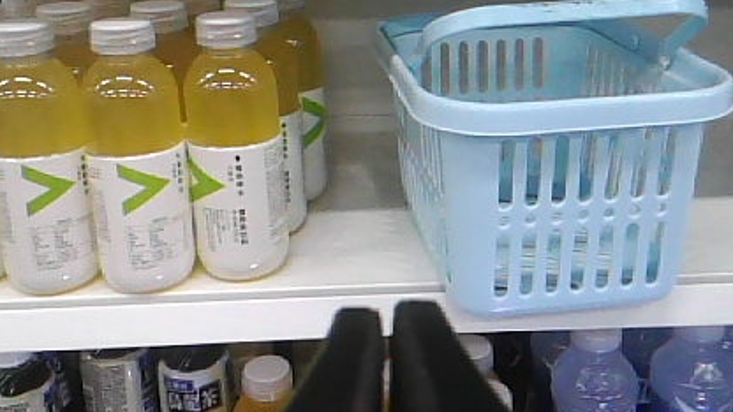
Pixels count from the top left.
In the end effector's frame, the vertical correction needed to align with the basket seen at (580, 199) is 15.4 cm down.
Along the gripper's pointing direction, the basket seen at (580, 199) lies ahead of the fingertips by 38.1 cm.
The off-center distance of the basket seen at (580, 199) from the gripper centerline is 12.9 cm to the right.
